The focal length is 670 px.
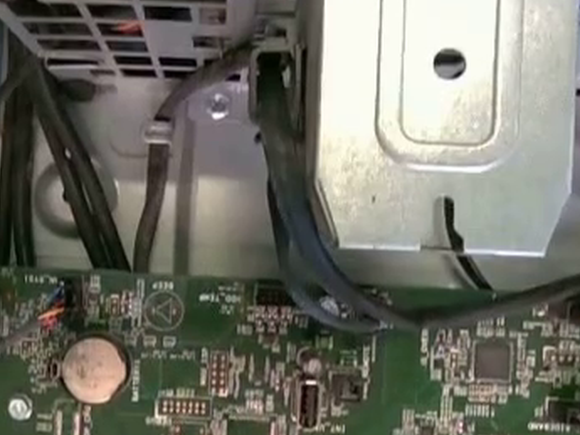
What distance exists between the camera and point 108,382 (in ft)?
0.639

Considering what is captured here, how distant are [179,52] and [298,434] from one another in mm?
120

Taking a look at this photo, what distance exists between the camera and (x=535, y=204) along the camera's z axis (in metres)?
0.132

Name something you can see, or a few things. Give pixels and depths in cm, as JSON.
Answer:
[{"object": "silver drive cage", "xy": [442, 98], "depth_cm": 13.1}, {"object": "coin battery", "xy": [94, 368], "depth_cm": 19.4}]

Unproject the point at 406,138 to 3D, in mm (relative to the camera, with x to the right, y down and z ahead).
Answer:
(21, -15, 130)

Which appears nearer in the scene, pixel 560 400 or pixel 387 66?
pixel 387 66

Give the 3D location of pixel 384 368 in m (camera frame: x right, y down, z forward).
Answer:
(0.029, 0.047, 0.210)

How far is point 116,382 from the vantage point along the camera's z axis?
0.195 m

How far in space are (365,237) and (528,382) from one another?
4.50 inches

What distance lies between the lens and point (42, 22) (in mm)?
162

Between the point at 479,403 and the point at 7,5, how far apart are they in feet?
0.574

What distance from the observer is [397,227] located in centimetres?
12.9

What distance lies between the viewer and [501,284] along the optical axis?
0.227 meters

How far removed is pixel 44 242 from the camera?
217mm

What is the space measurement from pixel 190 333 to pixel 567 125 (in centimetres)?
12.1

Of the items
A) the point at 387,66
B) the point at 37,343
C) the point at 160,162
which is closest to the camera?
the point at 387,66

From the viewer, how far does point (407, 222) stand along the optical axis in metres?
0.130

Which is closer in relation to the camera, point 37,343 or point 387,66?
point 387,66
